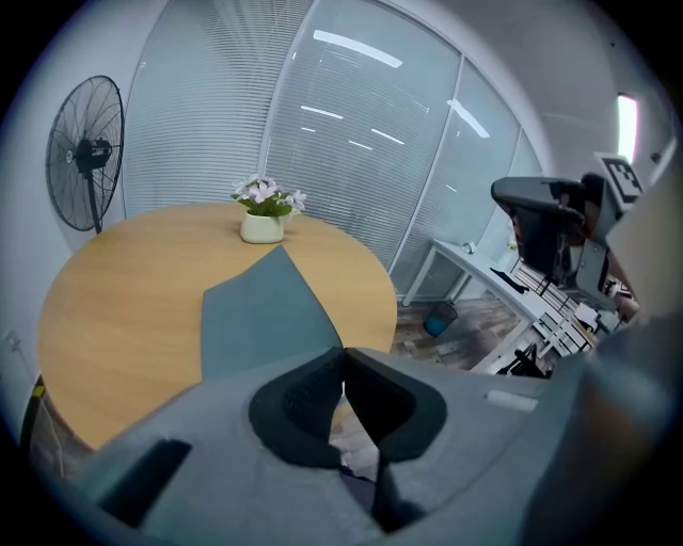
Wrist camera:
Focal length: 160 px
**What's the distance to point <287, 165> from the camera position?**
79.3 cm

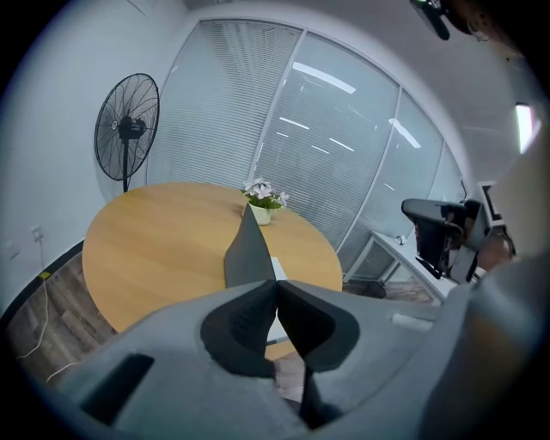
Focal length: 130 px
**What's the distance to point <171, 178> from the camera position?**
97.8 cm

